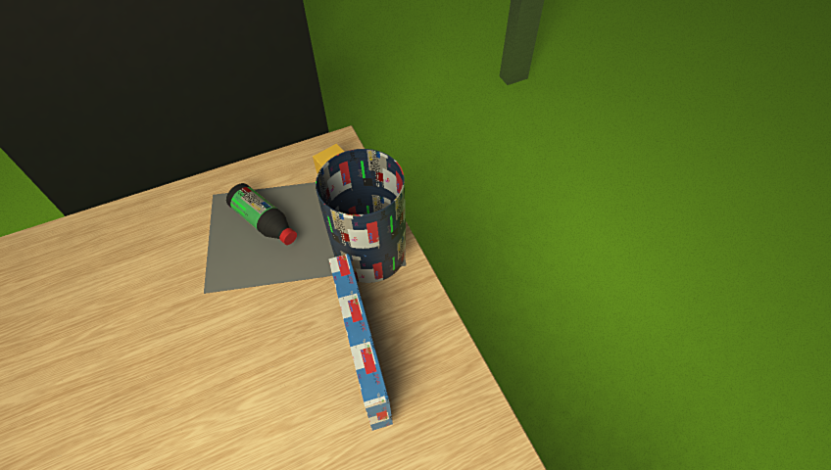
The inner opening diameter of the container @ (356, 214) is 13.5 centimetres.
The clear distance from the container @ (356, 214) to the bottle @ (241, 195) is 7.2 centimetres.
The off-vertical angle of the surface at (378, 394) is 90 degrees.
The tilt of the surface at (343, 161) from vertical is 0 degrees.
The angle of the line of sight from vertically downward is 35 degrees.
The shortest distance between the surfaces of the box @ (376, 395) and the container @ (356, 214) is 1.8 centimetres.
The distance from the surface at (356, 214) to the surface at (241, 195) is 22.3 centimetres.
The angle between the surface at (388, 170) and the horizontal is 90 degrees.
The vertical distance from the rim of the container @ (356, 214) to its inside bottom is 19.6 centimetres.
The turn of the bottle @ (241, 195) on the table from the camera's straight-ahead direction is 48 degrees.
